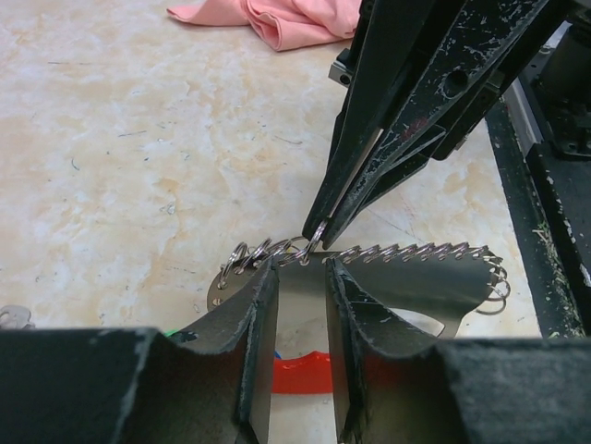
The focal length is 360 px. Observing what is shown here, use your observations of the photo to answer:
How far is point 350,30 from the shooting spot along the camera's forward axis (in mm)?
418

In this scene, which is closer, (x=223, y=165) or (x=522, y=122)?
(x=223, y=165)

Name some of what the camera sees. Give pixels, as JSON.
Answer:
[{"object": "keyring", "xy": [315, 239]}]

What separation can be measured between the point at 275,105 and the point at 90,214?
196 millimetres

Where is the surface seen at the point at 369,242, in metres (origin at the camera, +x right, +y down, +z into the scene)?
(0.051, 0.015, 0.266)

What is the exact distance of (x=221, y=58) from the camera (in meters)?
0.411

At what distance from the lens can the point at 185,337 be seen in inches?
2.84

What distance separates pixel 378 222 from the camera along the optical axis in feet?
0.912

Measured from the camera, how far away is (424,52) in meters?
0.128

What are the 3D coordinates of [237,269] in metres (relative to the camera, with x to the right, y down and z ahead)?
(-0.028, 0.021, 0.159)

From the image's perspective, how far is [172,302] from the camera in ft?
0.758

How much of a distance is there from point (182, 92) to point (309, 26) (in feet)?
0.581

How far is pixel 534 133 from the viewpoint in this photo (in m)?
0.351

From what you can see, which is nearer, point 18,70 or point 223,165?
point 223,165

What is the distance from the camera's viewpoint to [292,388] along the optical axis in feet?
0.635

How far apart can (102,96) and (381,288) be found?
1.134 ft

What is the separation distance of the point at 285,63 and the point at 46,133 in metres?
0.252

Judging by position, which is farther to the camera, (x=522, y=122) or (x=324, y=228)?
(x=522, y=122)
